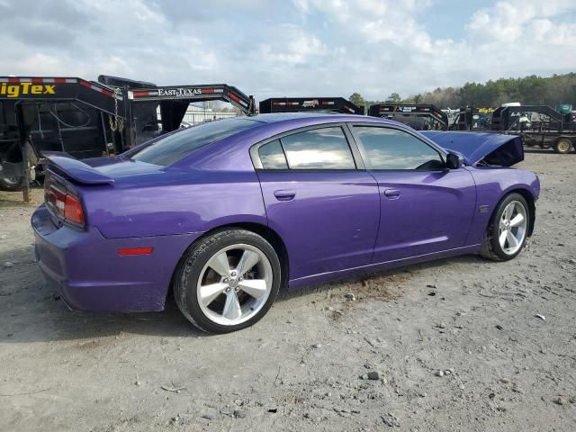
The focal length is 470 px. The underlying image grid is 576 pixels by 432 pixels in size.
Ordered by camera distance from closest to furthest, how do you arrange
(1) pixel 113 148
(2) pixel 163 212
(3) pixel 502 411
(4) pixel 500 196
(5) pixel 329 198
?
1. (3) pixel 502 411
2. (2) pixel 163 212
3. (5) pixel 329 198
4. (4) pixel 500 196
5. (1) pixel 113 148

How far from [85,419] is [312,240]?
1862mm

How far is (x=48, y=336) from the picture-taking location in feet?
10.7

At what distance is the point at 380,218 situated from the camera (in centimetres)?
380

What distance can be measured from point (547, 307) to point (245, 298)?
245 cm

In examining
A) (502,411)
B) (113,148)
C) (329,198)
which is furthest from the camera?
(113,148)

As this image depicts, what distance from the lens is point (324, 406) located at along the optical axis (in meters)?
2.51

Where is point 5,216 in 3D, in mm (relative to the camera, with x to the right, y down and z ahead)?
(-4228, 7, 7086)

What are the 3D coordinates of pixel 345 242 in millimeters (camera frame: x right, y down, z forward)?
(445, 207, 3684)

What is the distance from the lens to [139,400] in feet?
8.37

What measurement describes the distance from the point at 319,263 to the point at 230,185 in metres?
0.95

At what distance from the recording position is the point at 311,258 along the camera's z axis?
141 inches

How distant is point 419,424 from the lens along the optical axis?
2.38m

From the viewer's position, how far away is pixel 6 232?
6.06 m

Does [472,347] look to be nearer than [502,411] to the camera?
No

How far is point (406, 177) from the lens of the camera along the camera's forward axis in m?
4.00

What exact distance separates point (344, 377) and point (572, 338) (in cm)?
173

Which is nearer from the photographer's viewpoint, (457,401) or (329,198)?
(457,401)

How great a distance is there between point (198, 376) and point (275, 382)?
1.51 feet

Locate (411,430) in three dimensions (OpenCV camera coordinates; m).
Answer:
(0.61, 1.06, 2.33)

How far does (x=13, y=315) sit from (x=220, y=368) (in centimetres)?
180

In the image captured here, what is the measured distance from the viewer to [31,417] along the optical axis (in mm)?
2391
